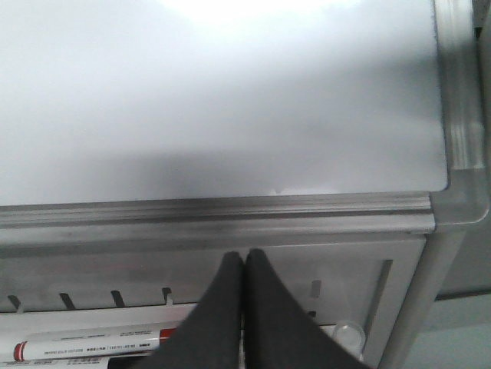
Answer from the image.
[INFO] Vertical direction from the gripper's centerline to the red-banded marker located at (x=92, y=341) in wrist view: down
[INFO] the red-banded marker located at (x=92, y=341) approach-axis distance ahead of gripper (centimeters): 14
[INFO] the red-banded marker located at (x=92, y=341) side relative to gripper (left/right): left
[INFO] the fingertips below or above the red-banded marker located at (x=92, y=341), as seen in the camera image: above
